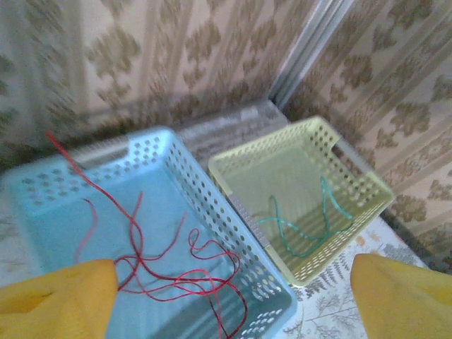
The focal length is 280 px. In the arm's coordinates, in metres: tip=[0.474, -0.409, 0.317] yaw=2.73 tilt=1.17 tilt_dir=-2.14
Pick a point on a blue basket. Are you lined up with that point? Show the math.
Blue basket: at (150, 162)
Spot straight below the gripper: below the image
Gap right in the image ≈ -0.042 m
Gap up in the image ≈ 0.246 m
Image right, in the arm's axes = (cos(yaw), sin(yaw)) = (cos(2.73), sin(2.73)) = (-0.916, 0.400)
Image up, in the arm's axes = (-sin(yaw), cos(yaw)) = (-0.400, -0.916)
Move = gap right × image right + gap up × image up = -0.042 × (-0.916, 0.400) + 0.246 × (-0.400, -0.916) = (-0.060, -0.242) m
Target = tip + move = (0.474, -0.409) + (-0.060, -0.242) = (0.414, -0.651) m
Distance to move = √((-0.060)² + (-0.242)²) = 0.249 m
Lined up (within 0.02 m)? 0.249 ≥ 0.02, so no
